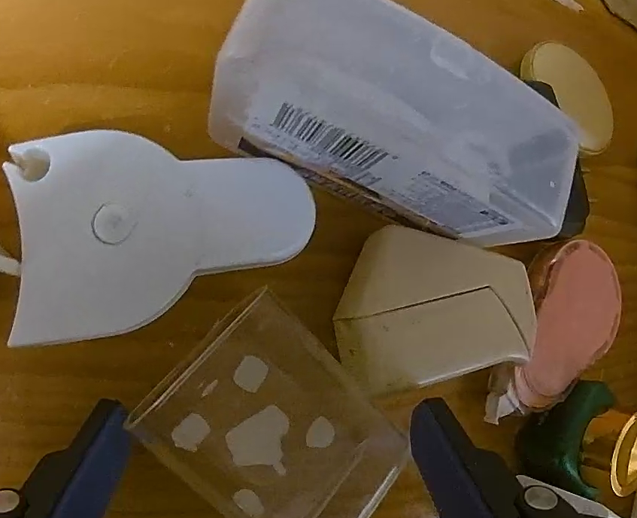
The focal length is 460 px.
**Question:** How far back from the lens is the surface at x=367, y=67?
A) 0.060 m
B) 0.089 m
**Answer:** B)

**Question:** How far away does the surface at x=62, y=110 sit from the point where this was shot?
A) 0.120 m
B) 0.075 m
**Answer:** A)

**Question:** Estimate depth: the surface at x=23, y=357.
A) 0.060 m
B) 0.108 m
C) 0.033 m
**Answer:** B)

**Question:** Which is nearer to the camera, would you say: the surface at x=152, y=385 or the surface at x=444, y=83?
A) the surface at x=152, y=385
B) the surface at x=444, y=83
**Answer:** B)

